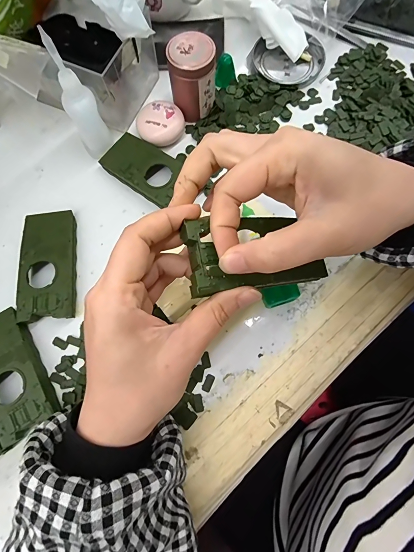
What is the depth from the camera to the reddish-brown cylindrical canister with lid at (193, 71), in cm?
29.6
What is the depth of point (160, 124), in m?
0.300
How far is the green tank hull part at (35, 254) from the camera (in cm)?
27.6
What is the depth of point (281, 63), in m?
0.335
